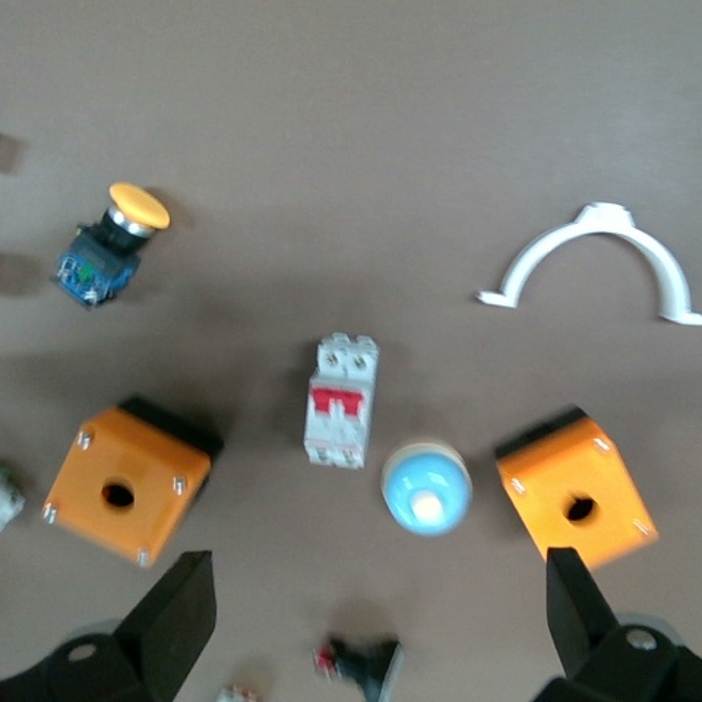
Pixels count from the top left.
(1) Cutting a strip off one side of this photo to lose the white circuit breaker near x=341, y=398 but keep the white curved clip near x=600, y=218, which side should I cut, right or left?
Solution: left
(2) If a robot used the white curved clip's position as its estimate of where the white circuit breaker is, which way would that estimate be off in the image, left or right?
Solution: right
